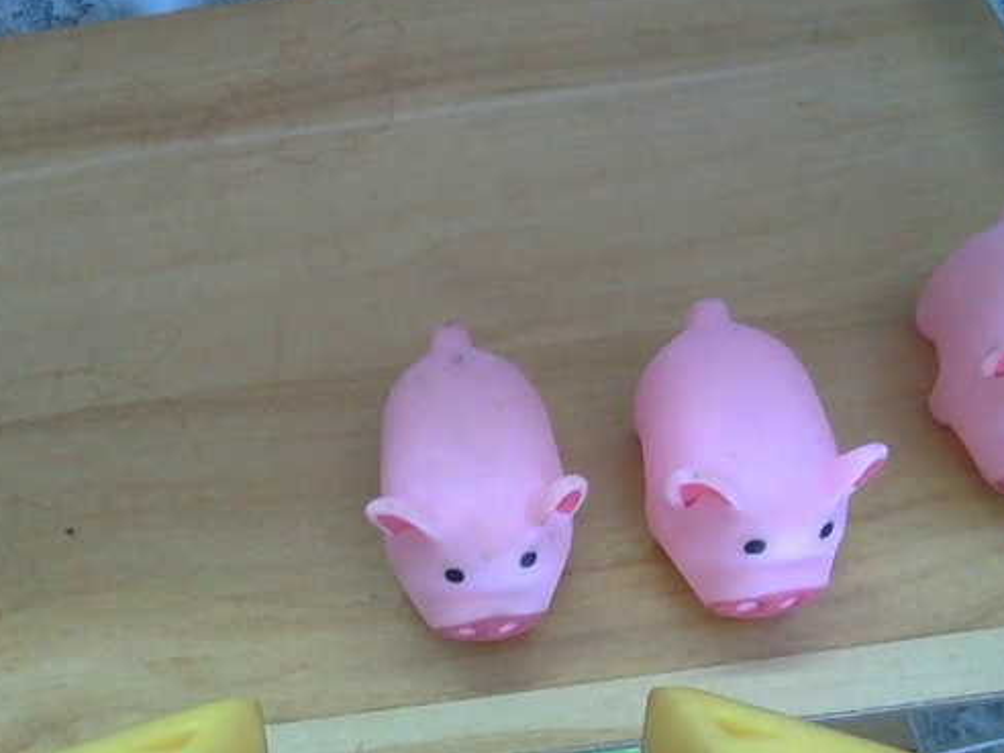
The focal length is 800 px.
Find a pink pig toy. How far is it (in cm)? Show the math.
Location: (476, 509)
Edges: (406, 372), (539, 620)
Apparent size = sqrt((539 - 406)^2 + (620 - 372)^2) = 281 px
Real size: about 4.5 cm
Distance from the camera = focal length * real size / apparent size = 800 * 4.5 / 281 = 12.8 cm
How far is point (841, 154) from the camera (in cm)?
17.7
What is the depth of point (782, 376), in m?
0.12
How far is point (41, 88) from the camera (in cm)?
20.6
